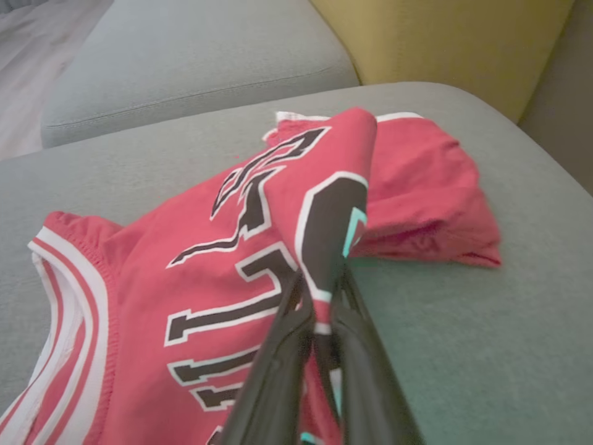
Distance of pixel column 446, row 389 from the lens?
about 15.4 cm
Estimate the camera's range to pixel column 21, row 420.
about 14.4 cm
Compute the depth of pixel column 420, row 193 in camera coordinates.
about 18.3 cm
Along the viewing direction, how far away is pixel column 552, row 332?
about 16.6 cm
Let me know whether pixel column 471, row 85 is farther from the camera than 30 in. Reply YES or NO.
NO
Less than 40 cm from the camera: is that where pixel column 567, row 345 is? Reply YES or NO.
YES
